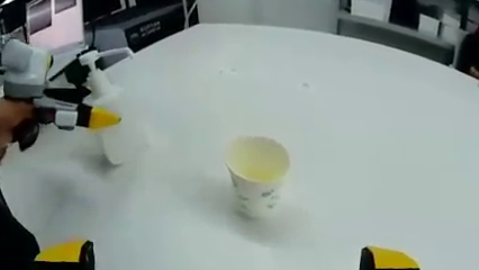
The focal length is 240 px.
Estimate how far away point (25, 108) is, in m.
0.238
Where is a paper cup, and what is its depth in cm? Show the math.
Location: (258, 162)
Opposite edges: (258, 136), (258, 217)
Apparent size = 217 - 136 = 81 px
True size ≈ 10.0 cm
Depth = focal length × true size / apparent size = 240 × 10.0 / 81 = 29.6 cm
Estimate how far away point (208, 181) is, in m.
0.346
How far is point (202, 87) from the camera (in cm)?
58.4
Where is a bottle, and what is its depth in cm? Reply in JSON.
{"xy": [123, 141], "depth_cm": 37.2}
